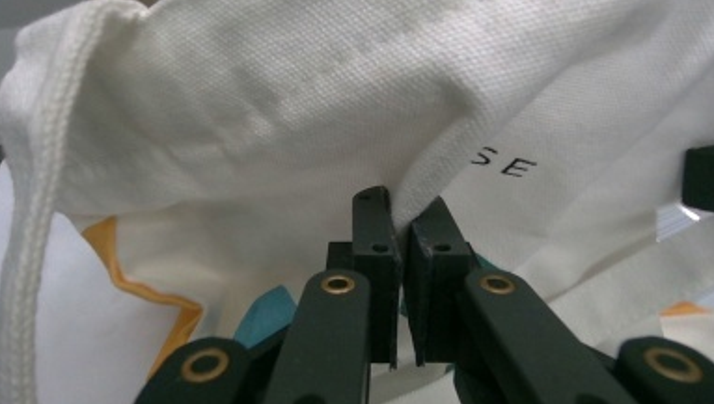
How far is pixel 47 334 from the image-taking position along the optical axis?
23.6cm

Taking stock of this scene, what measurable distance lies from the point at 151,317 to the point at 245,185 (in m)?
0.167

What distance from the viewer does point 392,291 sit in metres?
0.078

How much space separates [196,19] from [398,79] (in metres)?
0.052

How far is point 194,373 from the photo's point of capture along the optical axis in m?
0.055

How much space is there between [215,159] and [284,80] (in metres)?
0.038

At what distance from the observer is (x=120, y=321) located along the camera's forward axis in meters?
0.245

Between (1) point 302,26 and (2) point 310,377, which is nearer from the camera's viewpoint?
(2) point 310,377

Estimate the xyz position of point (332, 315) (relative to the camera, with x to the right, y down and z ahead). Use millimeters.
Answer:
(-4, 17, 61)

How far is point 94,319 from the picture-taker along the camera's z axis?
0.244m

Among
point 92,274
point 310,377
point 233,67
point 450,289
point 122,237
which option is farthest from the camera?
point 92,274

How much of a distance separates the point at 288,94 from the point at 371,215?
38 mm

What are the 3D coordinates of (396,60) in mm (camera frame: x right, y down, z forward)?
(9, -32, 91)

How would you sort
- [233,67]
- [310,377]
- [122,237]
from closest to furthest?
1. [310,377]
2. [233,67]
3. [122,237]

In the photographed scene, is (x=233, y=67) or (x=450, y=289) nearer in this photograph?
(x=450, y=289)

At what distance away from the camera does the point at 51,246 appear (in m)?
0.284

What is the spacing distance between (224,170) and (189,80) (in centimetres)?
2.9

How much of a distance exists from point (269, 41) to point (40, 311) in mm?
253

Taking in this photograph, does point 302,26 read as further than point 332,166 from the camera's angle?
No

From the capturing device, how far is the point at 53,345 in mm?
231

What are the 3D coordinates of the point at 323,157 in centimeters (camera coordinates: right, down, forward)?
(-0.9, -1.3, 11.3)

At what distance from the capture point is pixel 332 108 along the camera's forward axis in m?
0.099

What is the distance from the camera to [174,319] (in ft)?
0.805
